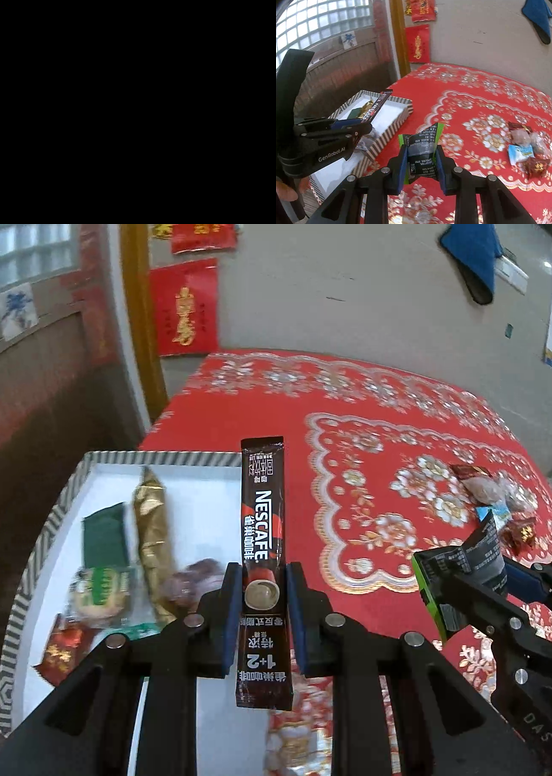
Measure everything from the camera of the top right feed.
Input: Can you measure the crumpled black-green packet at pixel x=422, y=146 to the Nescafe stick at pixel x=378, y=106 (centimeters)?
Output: It's about 12.5 cm.
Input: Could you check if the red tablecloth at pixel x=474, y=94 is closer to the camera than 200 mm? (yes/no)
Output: no
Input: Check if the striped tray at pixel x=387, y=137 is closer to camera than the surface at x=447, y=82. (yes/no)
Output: yes
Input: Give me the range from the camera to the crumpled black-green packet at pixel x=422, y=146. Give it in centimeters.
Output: Estimated at 10.3 cm.
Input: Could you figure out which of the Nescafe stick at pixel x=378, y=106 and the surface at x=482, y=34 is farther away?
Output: The surface at x=482, y=34 is the farther one.
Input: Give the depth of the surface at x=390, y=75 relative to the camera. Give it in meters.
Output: It's about 0.763 m away.
